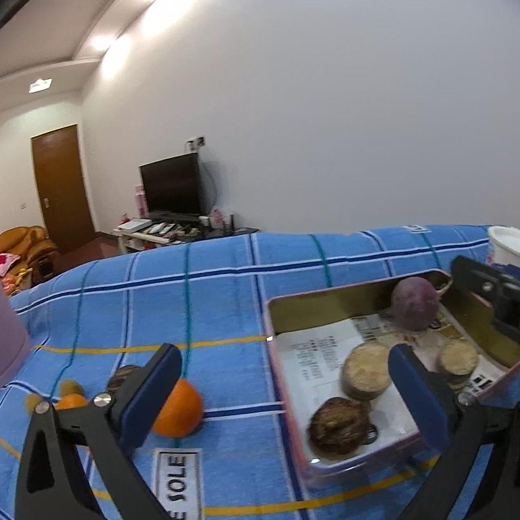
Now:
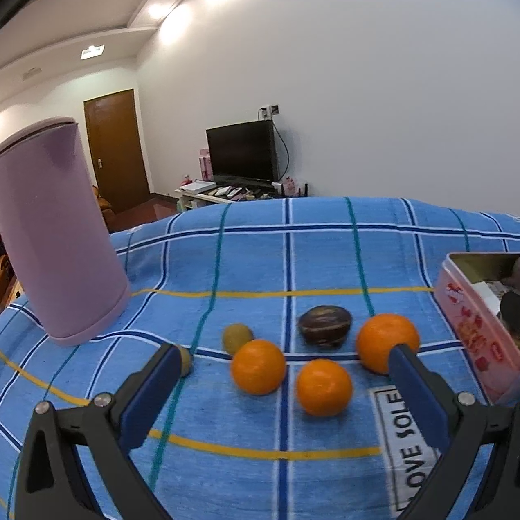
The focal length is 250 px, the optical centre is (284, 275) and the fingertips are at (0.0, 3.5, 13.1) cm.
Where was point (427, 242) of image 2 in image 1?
[270, 282]
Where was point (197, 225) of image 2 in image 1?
[68, 286]
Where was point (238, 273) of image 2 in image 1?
[92, 330]
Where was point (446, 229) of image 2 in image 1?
[298, 262]
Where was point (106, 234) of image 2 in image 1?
[5, 299]
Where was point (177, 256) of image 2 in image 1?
[56, 315]
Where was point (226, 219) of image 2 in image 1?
[87, 279]
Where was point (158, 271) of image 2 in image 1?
[46, 328]
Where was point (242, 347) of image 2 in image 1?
[63, 399]
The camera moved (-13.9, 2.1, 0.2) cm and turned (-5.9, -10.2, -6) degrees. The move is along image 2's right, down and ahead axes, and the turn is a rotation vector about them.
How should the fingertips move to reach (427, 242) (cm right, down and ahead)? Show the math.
Match in image 1: (270, 282)
Lens distortion: too large to triangulate
Depth ≈ 26.5 cm
Right of the camera ≈ 17.3 cm
Down from the camera ≈ -3.9 cm
From the fingertips = (right, down, depth) - fingertips = (17.3, -3.9, 26.5) - (0.0, 3.5, 13.1) = (17.3, -7.4, 13.4) cm
Would the fingertips close on that exact spot? no
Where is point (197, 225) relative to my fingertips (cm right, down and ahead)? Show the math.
Match in image 1: (68, 286)
Lens distortion: too large to triangulate
Depth ≈ 29.5 cm
Right of the camera ≈ -10.8 cm
Down from the camera ≈ -6.2 cm
From the fingertips = (right, down, depth) - fingertips = (-10.8, -6.2, 29.5) - (0.0, 3.5, 13.1) = (-10.8, -9.7, 16.4) cm
Would the fingertips close on that exact spot? no
